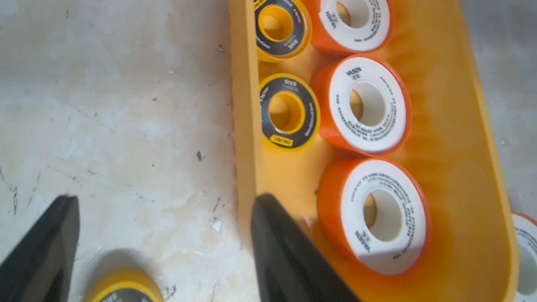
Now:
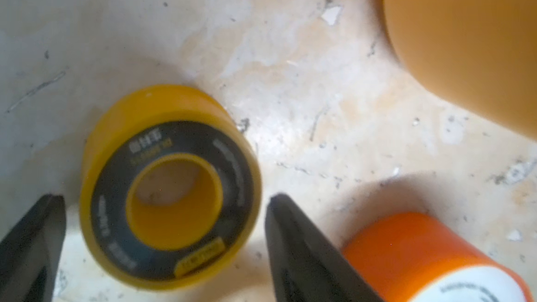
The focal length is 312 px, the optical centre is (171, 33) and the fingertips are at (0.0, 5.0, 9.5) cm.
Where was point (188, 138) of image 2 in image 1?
[130, 298]
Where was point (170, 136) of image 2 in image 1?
[121, 297]
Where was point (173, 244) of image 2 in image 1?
out of view
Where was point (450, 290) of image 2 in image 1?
out of view
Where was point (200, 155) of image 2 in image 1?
out of view
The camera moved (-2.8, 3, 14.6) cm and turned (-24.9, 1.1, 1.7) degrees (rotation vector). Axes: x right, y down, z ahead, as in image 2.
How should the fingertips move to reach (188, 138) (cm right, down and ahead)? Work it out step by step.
Same point in image 1: (130, 298)
Lens distortion: small
Without the rotation = (130, 298) rotated by (24.9, -1.1, -1.7) degrees = (138, 120)
Disparity in x = 138 - 188 = -50 px
Pixels from centre = 138 - 171 = -33 px
Depth = (focal length * move right - pixels from centre * move ahead) / disparity = (312 * (-2.8) - (-33) * 14.6) / (-50) = (-873.6 - (-481.8)) / (-50) = -391.8 / (-50) = 7.8 cm
Right of the camera = (x - centre x) * depth / focal length = (188 - 171) * 7.8 / 312 = 0.4 cm
Down from the camera = (y - centre y) * depth / focal length = (138 - 33) * 7.8 / 312 = 2.6 cm
Offset = (right, down, depth) - fingertips = (0.4, 2.6, 7.8) - (0.0, 5.0, 9.5) = (0.4, -2.4, -1.7) cm
Would the fingertips close on that exact spot? no
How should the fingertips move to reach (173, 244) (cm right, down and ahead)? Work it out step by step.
Same point in image 1: out of view, so can't triangulate
Estimated depth ~ 9.4 cm
Right of the camera ~ 0.1 cm
Down from the camera ~ 6.0 cm
Offset = (right, down, depth) - fingertips = (0.1, 6.0, 9.4) - (0.0, 5.0, 9.5) = (0.1, 1.0, -0.1) cm
Would the fingertips close on that exact spot? yes
